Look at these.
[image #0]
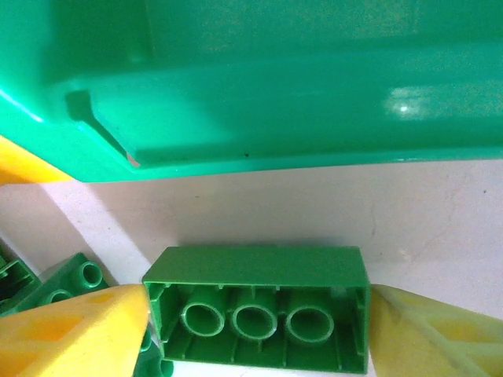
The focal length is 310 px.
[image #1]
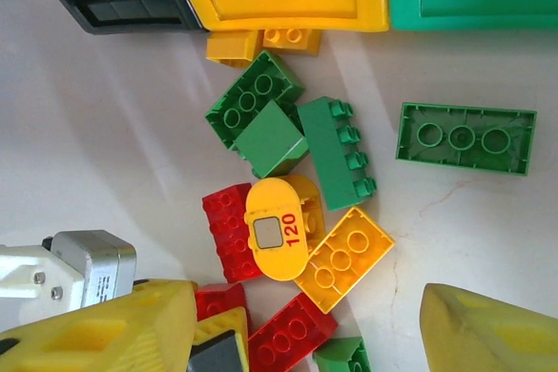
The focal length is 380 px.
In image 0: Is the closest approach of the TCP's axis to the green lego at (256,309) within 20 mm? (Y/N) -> Y
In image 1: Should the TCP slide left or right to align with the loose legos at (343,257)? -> right
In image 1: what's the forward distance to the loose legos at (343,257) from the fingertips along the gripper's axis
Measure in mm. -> 107 mm
